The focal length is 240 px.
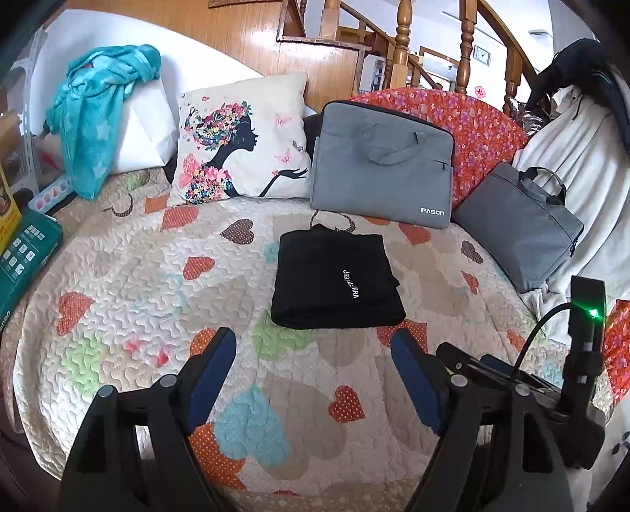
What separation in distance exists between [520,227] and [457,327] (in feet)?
1.18

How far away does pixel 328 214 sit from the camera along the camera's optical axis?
1.864ft

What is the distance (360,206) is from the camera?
56.6cm

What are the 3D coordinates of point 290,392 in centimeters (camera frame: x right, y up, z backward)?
(-2.7, -14.9, -25.5)

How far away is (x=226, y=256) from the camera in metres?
0.43

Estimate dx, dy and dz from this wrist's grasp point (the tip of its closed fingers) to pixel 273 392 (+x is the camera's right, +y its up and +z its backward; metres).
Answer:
(-0.047, -0.114, -0.121)

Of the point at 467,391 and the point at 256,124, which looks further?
the point at 256,124

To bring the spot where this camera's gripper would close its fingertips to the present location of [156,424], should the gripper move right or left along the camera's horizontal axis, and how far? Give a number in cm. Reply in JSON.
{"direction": "left", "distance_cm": 4.6}

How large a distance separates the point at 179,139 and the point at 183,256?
0.35 meters

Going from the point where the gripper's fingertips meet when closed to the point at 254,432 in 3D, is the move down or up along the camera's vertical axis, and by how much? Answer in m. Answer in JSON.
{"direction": "down", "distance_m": 0.148}

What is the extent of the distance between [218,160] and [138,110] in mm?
333

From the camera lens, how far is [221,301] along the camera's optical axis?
0.35 m

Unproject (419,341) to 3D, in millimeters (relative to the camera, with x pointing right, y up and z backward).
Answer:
(159, -115, -325)

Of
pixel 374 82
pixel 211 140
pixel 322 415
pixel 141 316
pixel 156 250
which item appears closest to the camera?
pixel 322 415

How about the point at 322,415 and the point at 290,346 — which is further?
the point at 290,346

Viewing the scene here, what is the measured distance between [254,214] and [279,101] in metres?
0.30

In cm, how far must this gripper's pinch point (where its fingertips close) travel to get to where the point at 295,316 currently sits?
19.6

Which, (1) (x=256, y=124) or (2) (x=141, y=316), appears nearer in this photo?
(2) (x=141, y=316)

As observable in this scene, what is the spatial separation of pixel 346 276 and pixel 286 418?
0.711 feet

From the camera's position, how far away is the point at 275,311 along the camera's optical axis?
323 millimetres

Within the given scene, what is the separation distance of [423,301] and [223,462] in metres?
0.39

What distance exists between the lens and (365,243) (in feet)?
1.37

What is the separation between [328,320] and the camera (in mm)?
326

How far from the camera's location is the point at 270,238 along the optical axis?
19.03 inches

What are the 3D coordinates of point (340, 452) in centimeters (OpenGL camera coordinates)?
(2.9, -20.4, -20.5)

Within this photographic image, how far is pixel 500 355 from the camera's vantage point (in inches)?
12.14

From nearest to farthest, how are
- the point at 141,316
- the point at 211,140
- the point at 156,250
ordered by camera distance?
the point at 141,316
the point at 156,250
the point at 211,140
